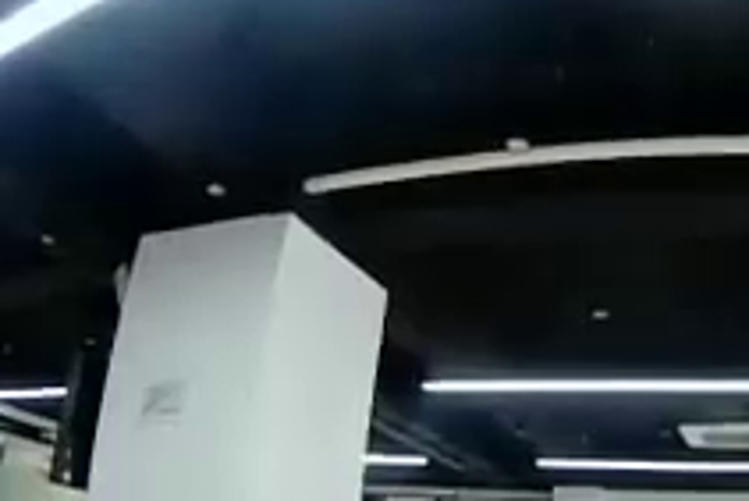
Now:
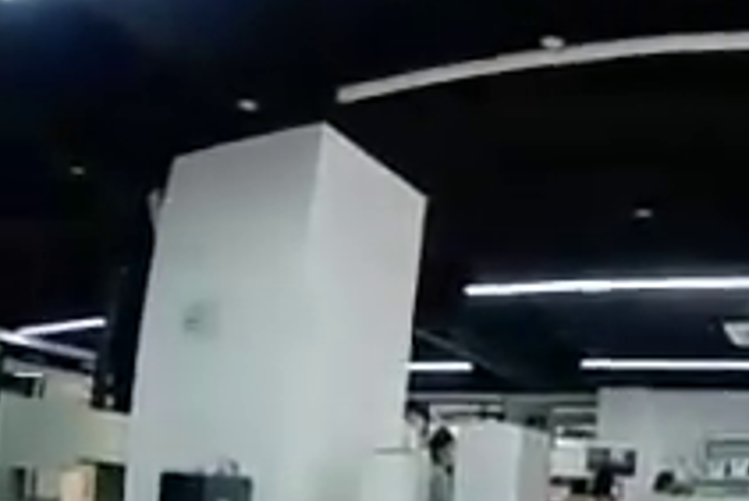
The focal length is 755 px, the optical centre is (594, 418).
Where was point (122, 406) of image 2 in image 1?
[79, 482]
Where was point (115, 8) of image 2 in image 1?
[95, 82]
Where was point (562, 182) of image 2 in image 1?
[523, 282]
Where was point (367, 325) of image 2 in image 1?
[325, 416]
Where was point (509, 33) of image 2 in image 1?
[476, 132]
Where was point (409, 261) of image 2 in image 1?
[369, 354]
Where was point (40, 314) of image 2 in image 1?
[3, 378]
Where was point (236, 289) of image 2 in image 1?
[197, 373]
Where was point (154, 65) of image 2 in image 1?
[128, 140]
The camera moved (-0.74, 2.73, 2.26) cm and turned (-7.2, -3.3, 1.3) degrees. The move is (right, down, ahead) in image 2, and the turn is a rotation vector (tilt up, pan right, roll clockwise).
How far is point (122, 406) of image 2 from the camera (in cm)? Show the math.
Match in image 1: (79, 482)
Lens distortion: too large to triangulate
Depth ≈ 340.2 cm
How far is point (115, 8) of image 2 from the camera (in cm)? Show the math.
Match in image 1: (95, 82)
Lens distortion: too large to triangulate
Depth ≈ 236.0 cm
